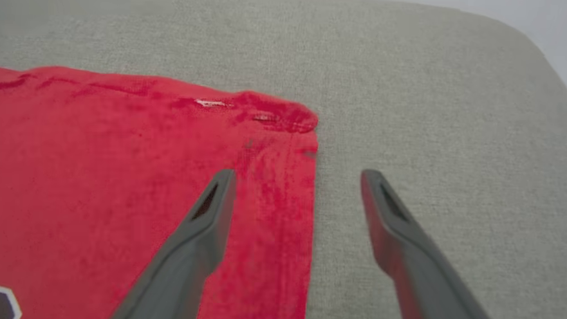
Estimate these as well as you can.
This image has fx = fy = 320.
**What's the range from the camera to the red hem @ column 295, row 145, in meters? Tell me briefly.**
Around 0.205 meters.

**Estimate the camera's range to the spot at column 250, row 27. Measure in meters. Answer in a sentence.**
The camera is 0.294 meters from the spot at column 250, row 27.

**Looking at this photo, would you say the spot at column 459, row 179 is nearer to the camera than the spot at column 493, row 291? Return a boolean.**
false

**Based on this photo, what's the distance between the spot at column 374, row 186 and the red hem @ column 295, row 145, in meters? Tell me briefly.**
Best guess: 0.111 meters.

